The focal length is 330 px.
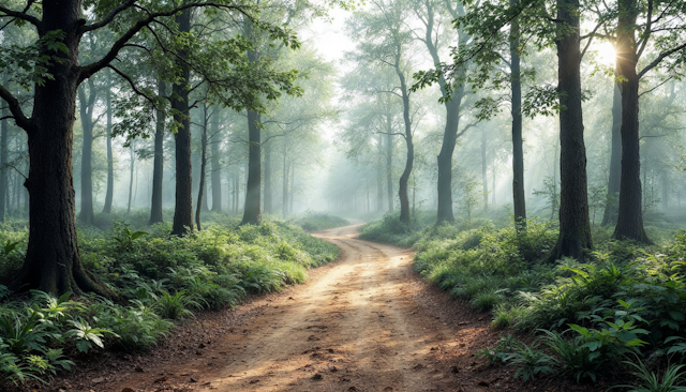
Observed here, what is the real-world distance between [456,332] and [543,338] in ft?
5.58

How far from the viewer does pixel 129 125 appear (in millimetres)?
8000

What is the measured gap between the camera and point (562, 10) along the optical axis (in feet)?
26.8

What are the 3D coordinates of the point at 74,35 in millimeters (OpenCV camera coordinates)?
(-4628, -2762, 5770)

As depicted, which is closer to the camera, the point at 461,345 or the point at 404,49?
the point at 461,345

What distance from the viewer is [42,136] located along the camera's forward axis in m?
5.44

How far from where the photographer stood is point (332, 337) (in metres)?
5.50

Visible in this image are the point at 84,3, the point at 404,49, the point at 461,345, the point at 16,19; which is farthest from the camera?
the point at 404,49

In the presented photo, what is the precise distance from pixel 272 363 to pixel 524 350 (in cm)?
321

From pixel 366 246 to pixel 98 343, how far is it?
17.1 meters

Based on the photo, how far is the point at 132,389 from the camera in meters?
3.81

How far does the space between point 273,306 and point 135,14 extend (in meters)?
7.39

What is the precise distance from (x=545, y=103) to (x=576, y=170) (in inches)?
71.4

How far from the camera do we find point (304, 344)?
17.3 feet

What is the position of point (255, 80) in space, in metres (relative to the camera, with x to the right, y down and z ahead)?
(-1.94, -2.56, 7.44)

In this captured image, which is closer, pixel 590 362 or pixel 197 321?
pixel 590 362

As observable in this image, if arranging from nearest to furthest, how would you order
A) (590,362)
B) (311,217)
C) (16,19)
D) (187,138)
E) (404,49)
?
1. (590,362)
2. (16,19)
3. (187,138)
4. (404,49)
5. (311,217)

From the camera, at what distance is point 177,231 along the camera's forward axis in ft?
35.5

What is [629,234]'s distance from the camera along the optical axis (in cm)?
978

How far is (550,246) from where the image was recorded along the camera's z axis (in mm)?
8906

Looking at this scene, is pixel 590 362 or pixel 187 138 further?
pixel 187 138

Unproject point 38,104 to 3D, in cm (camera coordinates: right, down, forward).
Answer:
(-502, -151, 551)

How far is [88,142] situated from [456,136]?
87.7ft
